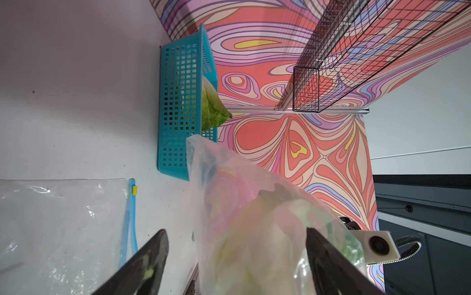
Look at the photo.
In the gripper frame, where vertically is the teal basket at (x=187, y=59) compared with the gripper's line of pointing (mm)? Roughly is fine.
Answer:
up: 81mm
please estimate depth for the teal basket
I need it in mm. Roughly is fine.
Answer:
363mm
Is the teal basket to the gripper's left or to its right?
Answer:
left
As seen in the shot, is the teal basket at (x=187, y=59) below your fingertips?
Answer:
no
